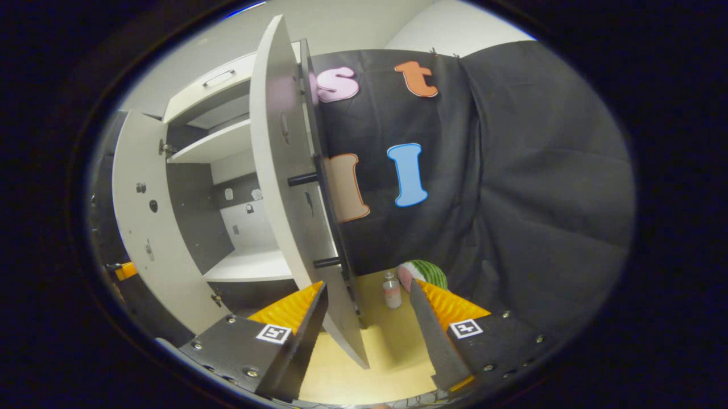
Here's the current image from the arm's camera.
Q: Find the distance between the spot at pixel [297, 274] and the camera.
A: About 15 centimetres from the camera.
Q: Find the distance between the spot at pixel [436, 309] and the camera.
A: About 9 centimetres from the camera.
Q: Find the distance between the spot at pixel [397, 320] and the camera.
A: About 55 centimetres from the camera.
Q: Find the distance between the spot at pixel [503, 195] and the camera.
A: About 63 centimetres from the camera.
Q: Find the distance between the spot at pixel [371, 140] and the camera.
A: About 72 centimetres from the camera.
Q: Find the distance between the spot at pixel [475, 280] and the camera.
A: About 93 centimetres from the camera.
